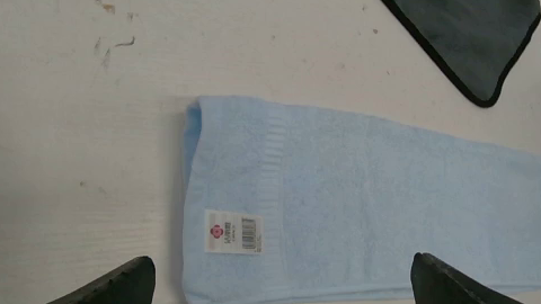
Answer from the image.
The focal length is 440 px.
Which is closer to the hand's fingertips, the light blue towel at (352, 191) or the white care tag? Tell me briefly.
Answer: The white care tag — that one's closer.
